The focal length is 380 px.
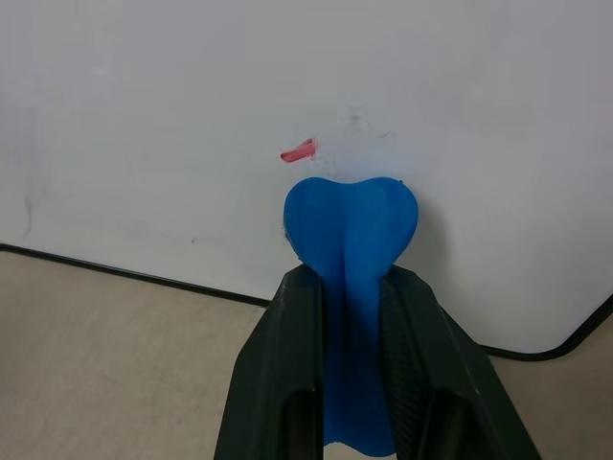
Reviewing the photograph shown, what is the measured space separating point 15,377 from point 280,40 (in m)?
0.159

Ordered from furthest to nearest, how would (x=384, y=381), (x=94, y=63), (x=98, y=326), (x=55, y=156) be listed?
(x=98, y=326) > (x=55, y=156) > (x=94, y=63) > (x=384, y=381)

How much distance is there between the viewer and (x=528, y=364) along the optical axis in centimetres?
13.8

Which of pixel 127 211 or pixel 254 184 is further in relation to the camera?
pixel 127 211

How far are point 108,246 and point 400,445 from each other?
138 millimetres

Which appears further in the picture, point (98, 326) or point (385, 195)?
point (98, 326)

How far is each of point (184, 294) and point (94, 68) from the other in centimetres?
9.0

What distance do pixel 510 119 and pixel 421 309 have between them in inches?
2.07

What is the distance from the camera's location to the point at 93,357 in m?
0.149

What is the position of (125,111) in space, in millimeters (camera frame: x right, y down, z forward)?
(-52, -35, 110)

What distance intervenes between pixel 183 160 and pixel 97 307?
8.2cm

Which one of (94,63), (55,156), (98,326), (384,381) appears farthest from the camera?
(98,326)

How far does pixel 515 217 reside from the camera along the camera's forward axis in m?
0.106

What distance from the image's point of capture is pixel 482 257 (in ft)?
0.383

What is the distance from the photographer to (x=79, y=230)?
6.09 inches

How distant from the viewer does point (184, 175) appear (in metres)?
0.121

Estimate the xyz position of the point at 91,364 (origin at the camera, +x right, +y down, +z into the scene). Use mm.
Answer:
(-83, 53, 148)

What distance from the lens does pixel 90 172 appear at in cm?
13.0

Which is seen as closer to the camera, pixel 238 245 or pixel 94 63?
pixel 94 63

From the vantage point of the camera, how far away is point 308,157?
0.358 feet

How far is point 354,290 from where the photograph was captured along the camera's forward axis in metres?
0.089

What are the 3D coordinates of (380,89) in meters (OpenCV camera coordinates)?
(0.019, -0.034, 0.092)

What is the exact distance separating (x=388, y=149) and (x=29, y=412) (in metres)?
0.161
